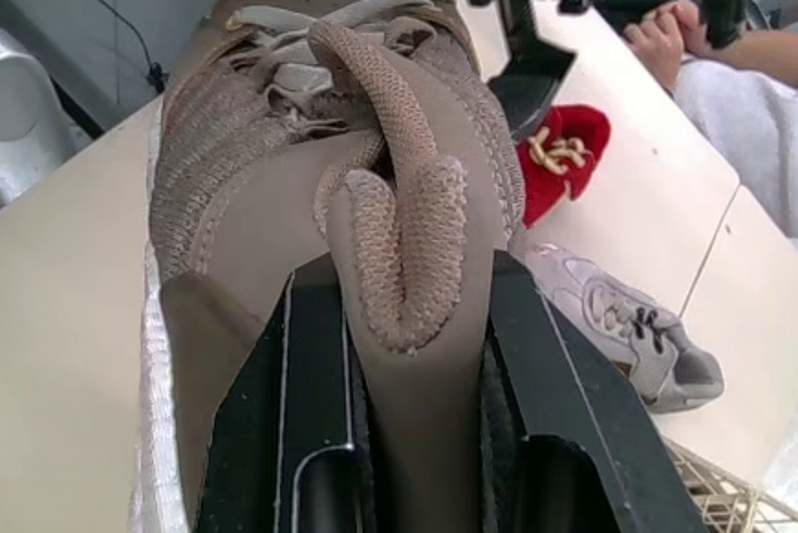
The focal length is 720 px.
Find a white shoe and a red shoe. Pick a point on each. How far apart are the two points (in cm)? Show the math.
White shoe: pixel (641, 334), depth ≈ 46.1 cm
Red shoe: pixel (559, 158), depth ≈ 47.6 cm
Gap across the image ≈ 12.6 cm
Depth gap = 47.6 - 46.1 = 1.5 cm
Total distance = √(gap across the image² + depth gap²) = √(12.6² + 1.5²) = 12.7 cm
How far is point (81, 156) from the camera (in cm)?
37.6
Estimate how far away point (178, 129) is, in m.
0.151
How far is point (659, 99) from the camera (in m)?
0.681
